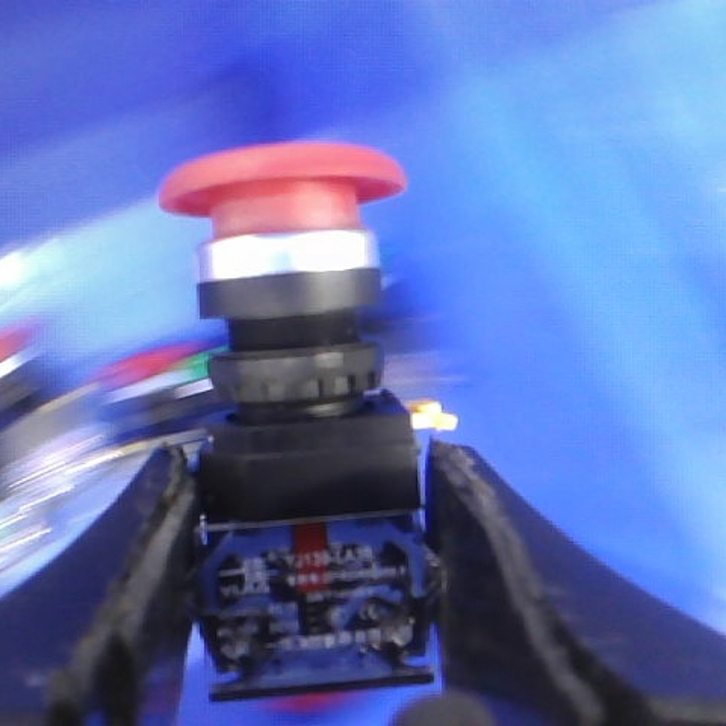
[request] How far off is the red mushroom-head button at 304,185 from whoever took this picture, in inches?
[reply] approximately 4.0in
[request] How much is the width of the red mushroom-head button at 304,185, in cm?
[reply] approximately 1.2cm
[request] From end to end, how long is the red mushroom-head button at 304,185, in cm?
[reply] approximately 3.6cm
